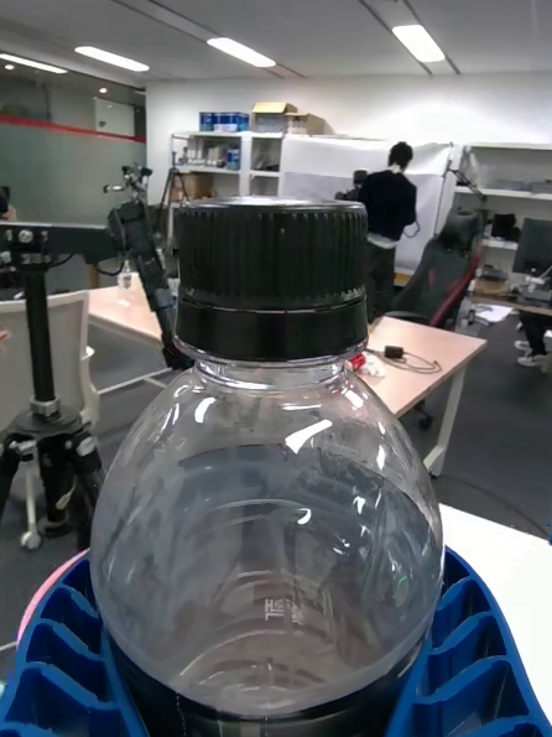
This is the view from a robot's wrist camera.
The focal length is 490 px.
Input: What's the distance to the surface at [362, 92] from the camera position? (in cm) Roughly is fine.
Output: Its depth is about 655 cm.
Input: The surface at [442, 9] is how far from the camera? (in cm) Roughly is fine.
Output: Estimated at 428 cm.
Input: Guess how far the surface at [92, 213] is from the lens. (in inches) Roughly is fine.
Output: About 278 in.
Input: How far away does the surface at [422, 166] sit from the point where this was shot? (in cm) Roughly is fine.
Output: It's roughly 566 cm from the lens.
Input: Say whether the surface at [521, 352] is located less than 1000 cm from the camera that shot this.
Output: yes
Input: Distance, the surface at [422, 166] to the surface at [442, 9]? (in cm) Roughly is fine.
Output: 163 cm or so.
